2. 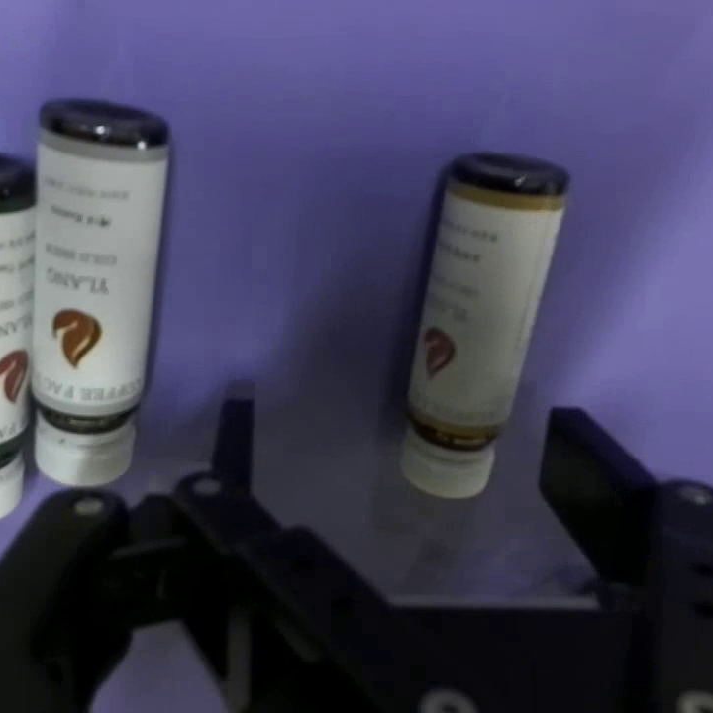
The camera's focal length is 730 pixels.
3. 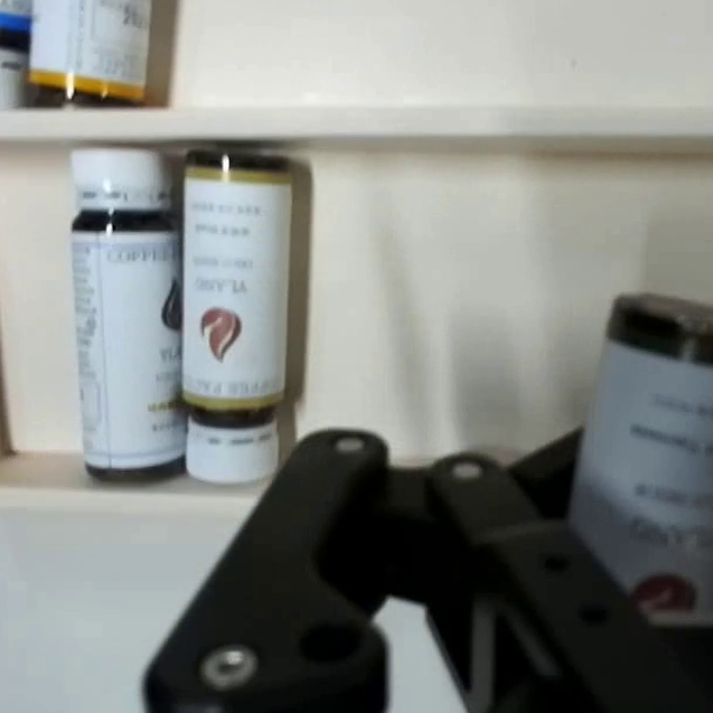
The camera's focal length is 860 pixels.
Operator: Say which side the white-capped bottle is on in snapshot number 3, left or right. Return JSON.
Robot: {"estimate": "left"}
